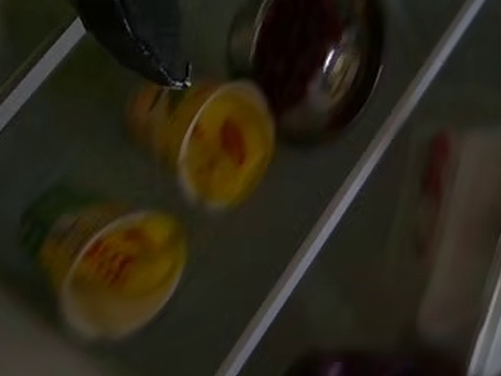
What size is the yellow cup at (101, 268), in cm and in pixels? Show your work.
True size ≈ 11.5 cm
Edge pixels: (29, 250), (175, 288)
Size in pixels = sqrt((175 - 29)^2 + (288 - 250)^2) = 151 px
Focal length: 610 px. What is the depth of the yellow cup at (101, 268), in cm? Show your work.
Distance = focal length * true size / size in pixels = 610 * 11.5 / 151 = 46.5 cm
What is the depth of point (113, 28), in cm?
8.7
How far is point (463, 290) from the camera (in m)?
0.375
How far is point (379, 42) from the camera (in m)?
0.594
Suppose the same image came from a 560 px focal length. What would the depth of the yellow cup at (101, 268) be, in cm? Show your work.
Distance = focal length * true size / size in pixels = 560 * 11.5 / 151 = 42.6 cm
